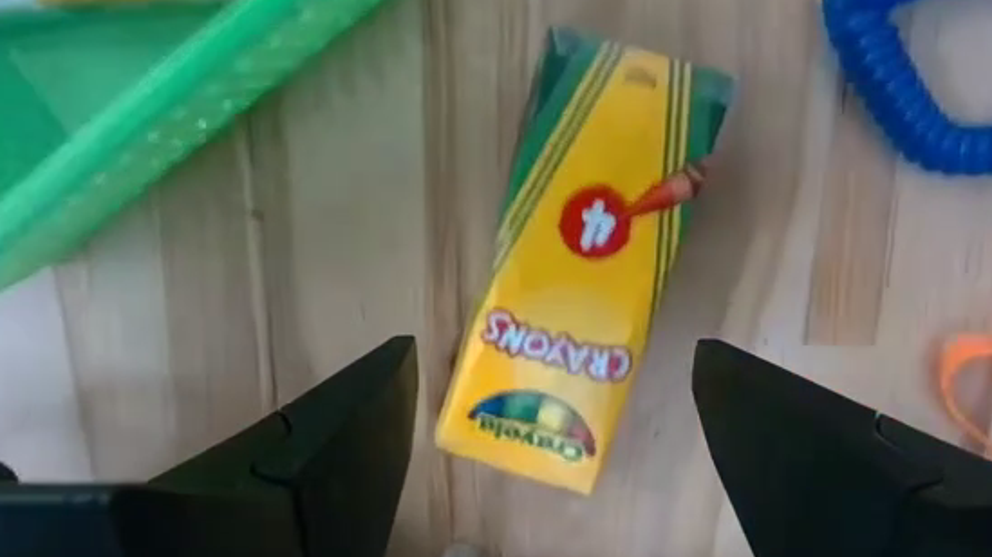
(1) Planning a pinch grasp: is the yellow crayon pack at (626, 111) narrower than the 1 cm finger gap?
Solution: No
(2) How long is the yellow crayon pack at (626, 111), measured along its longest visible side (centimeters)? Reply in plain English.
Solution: around 9.4 cm
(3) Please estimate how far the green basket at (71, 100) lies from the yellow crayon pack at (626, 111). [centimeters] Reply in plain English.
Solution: 13.0 cm or so.
